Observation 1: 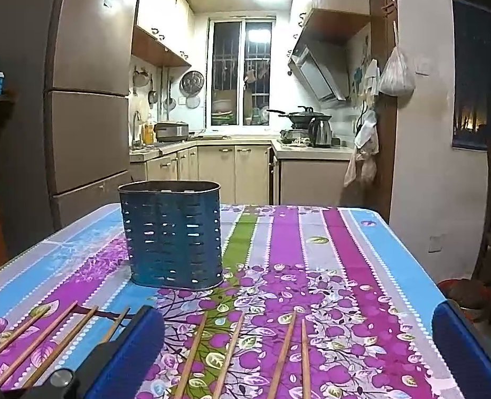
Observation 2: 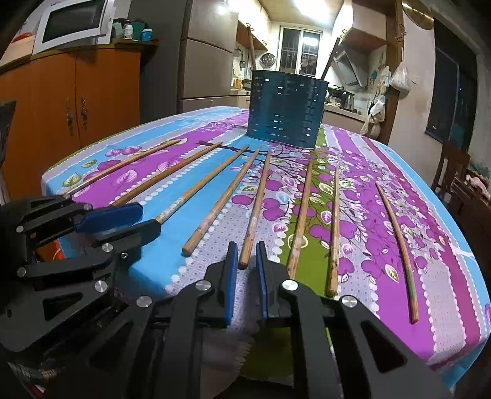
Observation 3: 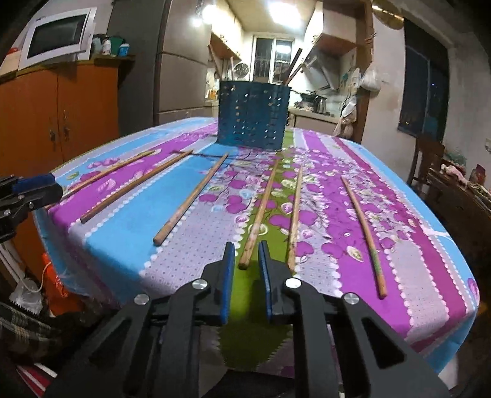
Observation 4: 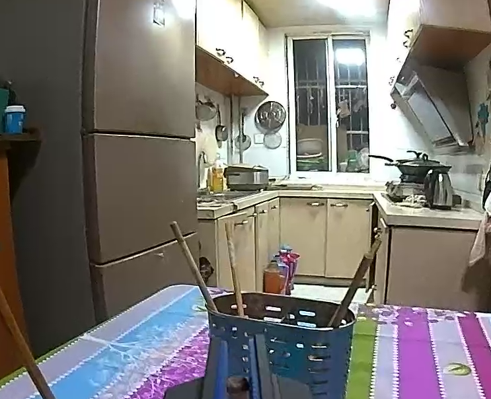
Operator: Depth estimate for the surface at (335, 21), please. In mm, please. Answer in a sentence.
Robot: It's roughly 3418 mm from the lens.
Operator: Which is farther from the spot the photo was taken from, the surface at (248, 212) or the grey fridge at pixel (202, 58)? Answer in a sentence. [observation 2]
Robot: I think the grey fridge at pixel (202, 58).
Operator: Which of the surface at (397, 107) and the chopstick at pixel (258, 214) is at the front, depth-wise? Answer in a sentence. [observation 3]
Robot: Pretty sure it's the chopstick at pixel (258, 214).
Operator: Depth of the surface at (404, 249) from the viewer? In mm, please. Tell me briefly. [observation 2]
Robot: 135 mm from the camera.
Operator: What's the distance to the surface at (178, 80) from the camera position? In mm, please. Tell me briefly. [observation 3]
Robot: Maybe 933 mm.
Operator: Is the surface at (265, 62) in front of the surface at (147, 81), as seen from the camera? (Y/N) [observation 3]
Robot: N
